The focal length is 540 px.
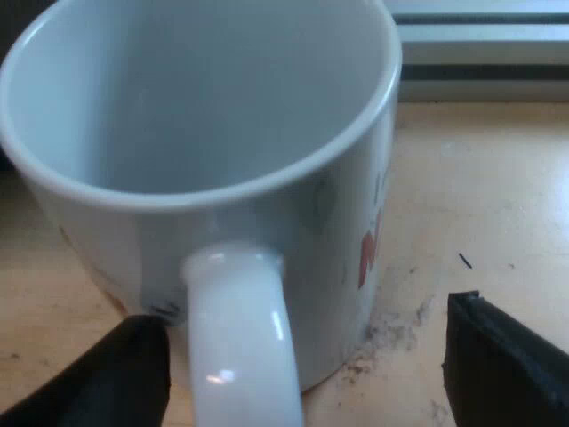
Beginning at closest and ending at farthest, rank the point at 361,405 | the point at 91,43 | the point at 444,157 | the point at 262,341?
the point at 262,341
the point at 91,43
the point at 361,405
the point at 444,157

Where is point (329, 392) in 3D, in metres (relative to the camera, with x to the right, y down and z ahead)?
(0.011, 0.052, 0.166)

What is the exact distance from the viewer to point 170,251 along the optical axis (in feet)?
0.301

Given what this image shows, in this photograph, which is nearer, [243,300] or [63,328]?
[243,300]

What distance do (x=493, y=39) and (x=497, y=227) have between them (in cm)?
8.2

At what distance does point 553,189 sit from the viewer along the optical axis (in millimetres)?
209

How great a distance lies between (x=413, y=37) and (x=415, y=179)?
62 millimetres

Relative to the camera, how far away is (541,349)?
84 mm

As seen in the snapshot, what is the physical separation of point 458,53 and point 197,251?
181 mm

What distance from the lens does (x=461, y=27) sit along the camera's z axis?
0.766 feet

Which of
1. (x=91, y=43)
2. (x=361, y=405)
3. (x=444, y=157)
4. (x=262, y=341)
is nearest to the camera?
(x=262, y=341)

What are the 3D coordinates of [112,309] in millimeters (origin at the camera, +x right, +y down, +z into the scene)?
(-61, 29, 187)

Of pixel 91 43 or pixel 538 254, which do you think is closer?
pixel 91 43

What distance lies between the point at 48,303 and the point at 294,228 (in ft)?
0.422

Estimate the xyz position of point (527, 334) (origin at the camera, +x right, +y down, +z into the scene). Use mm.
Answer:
(38, 18, 89)

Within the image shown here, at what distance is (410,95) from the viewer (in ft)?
0.801

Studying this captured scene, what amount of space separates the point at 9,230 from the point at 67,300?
43 mm

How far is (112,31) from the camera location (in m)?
0.130

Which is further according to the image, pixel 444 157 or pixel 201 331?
pixel 444 157

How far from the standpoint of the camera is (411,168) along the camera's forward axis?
0.719ft

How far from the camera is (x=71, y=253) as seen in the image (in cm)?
20.2

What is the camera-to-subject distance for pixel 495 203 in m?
0.207

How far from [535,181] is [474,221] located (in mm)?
33
